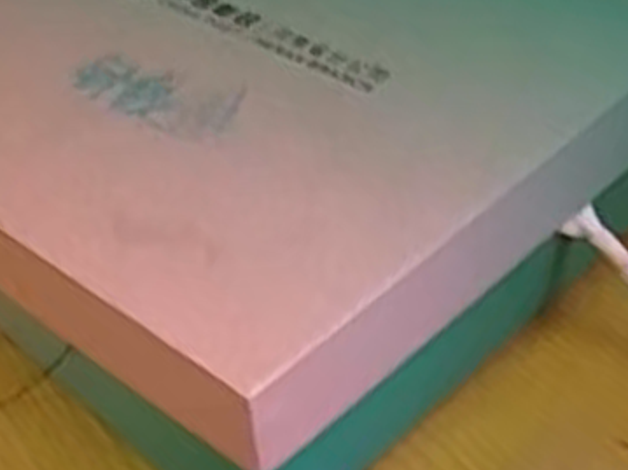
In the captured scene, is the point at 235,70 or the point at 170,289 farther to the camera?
the point at 235,70

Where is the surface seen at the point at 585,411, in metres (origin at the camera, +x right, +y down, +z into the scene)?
(0.055, 0.036, 0.278)

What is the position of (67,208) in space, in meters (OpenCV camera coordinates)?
(-0.049, -0.005, 0.249)

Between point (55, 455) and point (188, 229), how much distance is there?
2.40 inches

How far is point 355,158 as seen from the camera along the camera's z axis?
256 millimetres

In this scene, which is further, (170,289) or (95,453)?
(95,453)

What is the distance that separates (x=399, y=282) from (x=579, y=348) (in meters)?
0.069

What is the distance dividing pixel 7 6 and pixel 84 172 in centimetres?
8.2

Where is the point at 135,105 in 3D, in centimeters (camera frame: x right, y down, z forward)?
(-3.9, -2.9, 27.8)

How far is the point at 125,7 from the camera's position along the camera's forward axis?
31.1 cm

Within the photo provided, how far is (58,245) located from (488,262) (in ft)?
0.272

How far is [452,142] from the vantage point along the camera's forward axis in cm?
26.0

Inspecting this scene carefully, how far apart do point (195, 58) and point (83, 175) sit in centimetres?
4.9

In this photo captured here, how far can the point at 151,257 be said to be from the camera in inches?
9.29

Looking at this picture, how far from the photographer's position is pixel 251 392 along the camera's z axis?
213 mm

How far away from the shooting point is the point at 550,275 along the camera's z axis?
284mm

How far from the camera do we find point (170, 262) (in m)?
0.234

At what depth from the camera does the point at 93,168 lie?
0.257 metres

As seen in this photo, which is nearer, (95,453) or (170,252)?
(170,252)

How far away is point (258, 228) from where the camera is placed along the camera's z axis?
24.3cm
